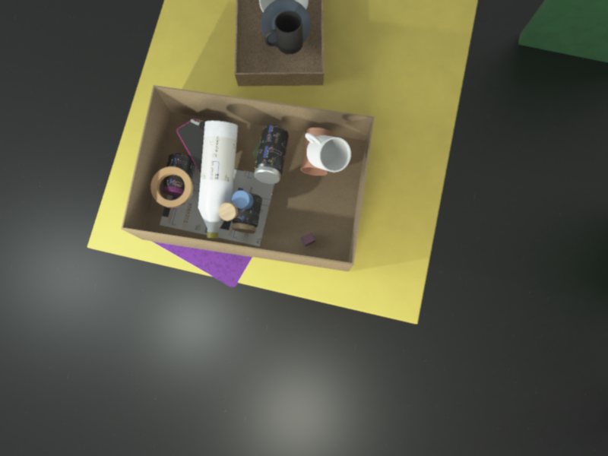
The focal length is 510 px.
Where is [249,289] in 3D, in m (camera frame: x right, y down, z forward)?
(-0.223, 0.254, 2.085)

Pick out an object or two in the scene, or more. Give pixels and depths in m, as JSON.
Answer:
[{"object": "cylinder", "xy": [228, 211], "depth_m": 1.333}, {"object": "bottle", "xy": [216, 172], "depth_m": 1.348}, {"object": "jar", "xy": [248, 216], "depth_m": 1.398}]

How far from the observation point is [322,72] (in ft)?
4.84

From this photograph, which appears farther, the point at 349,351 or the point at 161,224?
the point at 349,351

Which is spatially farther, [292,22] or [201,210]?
[292,22]

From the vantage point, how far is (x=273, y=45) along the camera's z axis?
1492 mm

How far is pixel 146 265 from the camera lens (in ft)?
6.91

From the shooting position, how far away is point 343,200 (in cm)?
147.9

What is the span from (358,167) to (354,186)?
0.194 ft

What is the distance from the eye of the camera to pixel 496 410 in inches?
78.32

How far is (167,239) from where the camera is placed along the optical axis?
53.74 inches

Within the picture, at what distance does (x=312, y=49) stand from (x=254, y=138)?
13.36 inches

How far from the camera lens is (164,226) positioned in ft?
4.82

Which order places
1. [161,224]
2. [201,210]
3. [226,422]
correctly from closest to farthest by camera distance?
[201,210] → [161,224] → [226,422]

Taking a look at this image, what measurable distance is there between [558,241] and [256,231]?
136.0 cm

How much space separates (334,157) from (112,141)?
1.24 metres

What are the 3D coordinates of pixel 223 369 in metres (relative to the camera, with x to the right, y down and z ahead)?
(-0.319, 0.565, 2.027)

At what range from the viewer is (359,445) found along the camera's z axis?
1969 millimetres
